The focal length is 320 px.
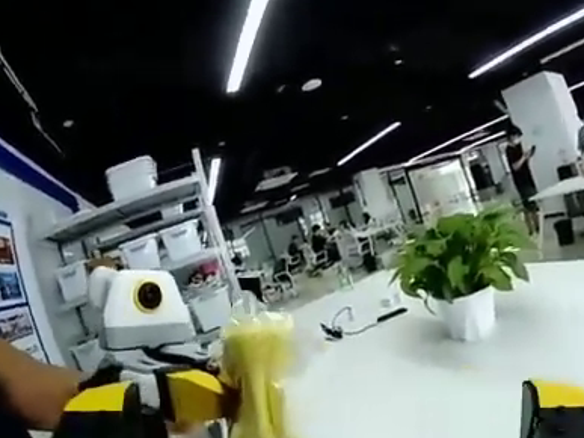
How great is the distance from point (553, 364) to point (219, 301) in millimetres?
1925

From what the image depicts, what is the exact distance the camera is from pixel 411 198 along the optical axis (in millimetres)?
5468

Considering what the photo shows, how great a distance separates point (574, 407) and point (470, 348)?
706mm

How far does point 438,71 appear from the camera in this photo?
11.802 feet

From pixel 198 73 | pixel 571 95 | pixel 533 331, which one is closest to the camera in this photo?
pixel 533 331

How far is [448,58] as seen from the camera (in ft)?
10.629

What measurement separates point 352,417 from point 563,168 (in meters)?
4.767

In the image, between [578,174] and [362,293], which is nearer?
[362,293]

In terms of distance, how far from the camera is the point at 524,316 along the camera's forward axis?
0.628 meters

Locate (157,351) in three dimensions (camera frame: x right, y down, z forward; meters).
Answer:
(-0.108, 0.099, 0.218)

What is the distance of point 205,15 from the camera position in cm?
194.7

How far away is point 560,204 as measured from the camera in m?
3.122

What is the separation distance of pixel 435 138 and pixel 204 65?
14.460 ft

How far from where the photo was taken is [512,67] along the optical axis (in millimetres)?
3555

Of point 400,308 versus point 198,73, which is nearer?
point 400,308

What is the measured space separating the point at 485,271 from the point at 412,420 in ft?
1.183

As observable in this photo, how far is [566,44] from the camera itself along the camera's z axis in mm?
2756

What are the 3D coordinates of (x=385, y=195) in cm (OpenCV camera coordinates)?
(170.5, -44.8, 566.3)

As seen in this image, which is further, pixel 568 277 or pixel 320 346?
pixel 320 346

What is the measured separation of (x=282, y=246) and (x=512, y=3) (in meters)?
5.212

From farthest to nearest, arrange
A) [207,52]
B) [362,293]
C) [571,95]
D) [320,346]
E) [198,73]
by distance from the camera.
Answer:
1. [571,95]
2. [198,73]
3. [207,52]
4. [362,293]
5. [320,346]

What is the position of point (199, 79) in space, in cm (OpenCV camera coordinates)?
(-89.7, -132.9, 273.8)

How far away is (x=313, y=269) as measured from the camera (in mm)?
5622
